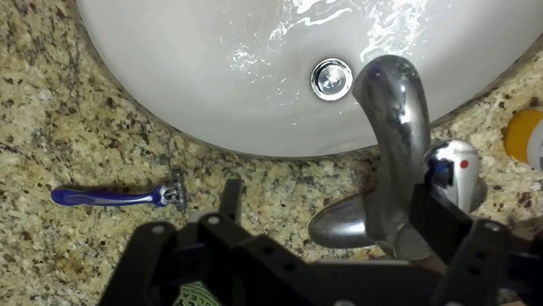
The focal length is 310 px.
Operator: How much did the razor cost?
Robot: The photo can't show what the razor cost, so I can't tell.
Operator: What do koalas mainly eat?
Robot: Koalas mainly eat eucalyptus leaves.
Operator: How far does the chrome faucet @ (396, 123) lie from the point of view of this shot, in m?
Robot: 0.193
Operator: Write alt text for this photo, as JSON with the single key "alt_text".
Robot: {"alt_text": "A view from above of a white sink with a metal faucet, set in a speckled stone counter, with black gripper parts at the bottom edge."}
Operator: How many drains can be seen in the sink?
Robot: There is one drain in the sink.
